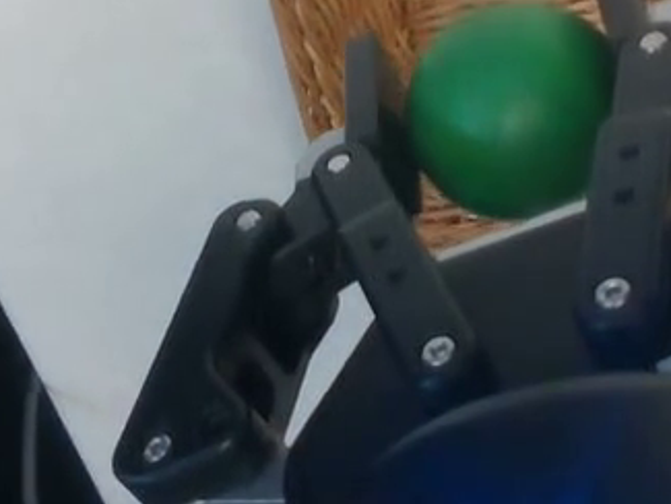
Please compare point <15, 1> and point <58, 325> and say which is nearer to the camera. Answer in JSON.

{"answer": "point <15, 1>"}

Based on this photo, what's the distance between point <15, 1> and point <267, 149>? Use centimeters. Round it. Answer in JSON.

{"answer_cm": 12}

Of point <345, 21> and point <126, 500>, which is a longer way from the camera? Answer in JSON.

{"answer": "point <126, 500>"}

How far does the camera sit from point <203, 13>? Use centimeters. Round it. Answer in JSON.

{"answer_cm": 51}

